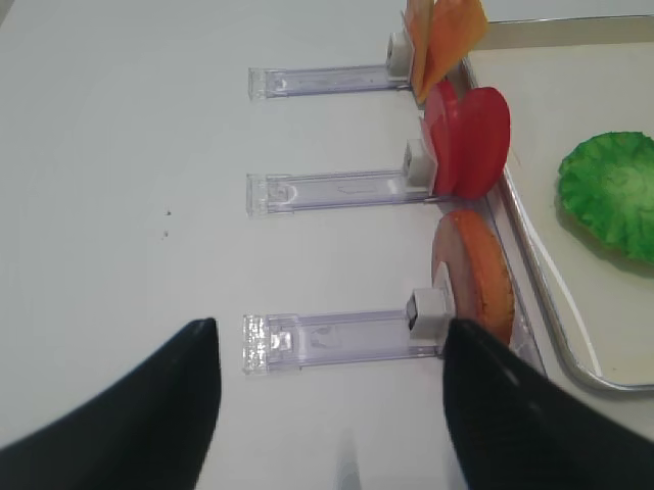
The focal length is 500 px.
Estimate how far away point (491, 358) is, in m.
0.095
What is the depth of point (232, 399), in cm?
31.1
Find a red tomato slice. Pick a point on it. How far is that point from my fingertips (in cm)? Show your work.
Where the fingertips would meet: pixel (332, 337), depth ≈ 12.1 cm
Red tomato slice: pixel (484, 114), depth ≈ 34.9 cm
Forward = object depth - fingertip depth = 34.9 - 12.1 = 22.8 cm
Right of the fingertips ≈ 10.8 cm
Down from the fingertips ≈ -10.2 cm
Distance = sqrt(forward^2 + right^2 + down^2) = sqrt(22.8^2 + 10.8^2 + (-10.2)^2) = 27.2 cm
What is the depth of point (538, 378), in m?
0.089
